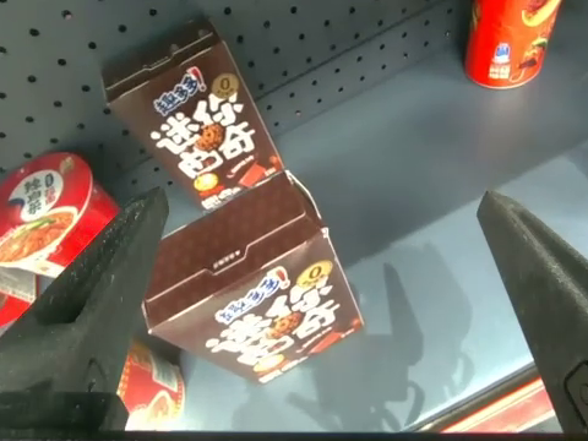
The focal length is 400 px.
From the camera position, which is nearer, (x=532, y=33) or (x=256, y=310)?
(x=256, y=310)

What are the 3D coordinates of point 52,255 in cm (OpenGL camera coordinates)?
(-16.9, -2.4, -27.9)

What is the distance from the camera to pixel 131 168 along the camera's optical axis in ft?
1.228

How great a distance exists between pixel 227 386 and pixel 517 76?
36.7cm

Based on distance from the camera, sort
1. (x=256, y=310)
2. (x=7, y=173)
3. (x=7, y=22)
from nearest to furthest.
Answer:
(x=256, y=310), (x=7, y=22), (x=7, y=173)

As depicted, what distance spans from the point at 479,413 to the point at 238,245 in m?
0.202

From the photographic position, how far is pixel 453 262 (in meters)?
0.310

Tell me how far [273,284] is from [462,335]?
0.167 m

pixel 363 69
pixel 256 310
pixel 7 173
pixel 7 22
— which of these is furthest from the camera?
pixel 363 69

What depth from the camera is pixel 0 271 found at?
34.9cm

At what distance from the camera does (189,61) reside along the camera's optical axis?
0.273m

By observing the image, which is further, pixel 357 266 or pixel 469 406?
pixel 357 266

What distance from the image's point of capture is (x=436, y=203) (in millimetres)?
338

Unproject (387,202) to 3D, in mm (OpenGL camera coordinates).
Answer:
(81, 16, -350)

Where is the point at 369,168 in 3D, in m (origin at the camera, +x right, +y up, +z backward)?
(0.069, 0.048, -0.373)

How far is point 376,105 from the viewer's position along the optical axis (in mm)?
408

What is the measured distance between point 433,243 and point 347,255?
6.9 centimetres

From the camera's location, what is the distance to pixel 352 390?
0.922 ft

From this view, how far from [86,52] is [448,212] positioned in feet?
0.988

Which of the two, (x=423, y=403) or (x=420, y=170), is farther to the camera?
(x=420, y=170)

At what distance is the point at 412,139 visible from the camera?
14.84 inches

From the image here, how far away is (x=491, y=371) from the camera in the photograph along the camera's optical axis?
26.7cm

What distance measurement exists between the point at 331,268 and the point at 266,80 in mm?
226
